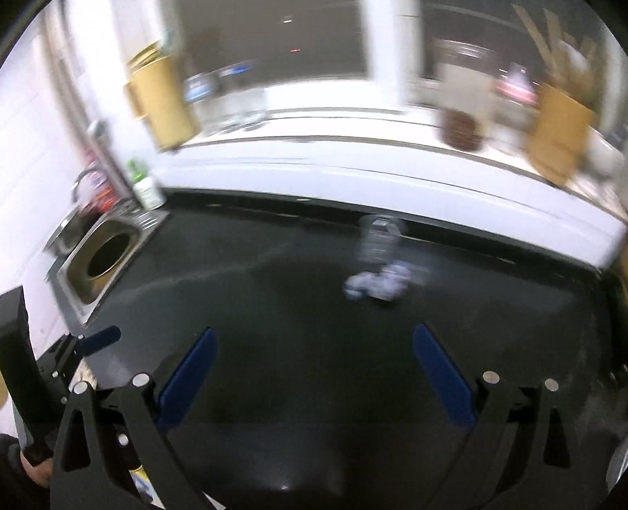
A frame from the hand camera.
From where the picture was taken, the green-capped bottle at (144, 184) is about 57.9 centimeters away.
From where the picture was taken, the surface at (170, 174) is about 57.4 centimeters away.
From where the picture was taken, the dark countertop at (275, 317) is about 35.5 centimeters away.
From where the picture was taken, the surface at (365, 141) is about 33.9 centimeters away.
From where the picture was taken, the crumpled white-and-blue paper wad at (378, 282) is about 33.4 centimeters away.
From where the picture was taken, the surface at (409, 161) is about 33.0 centimeters away.
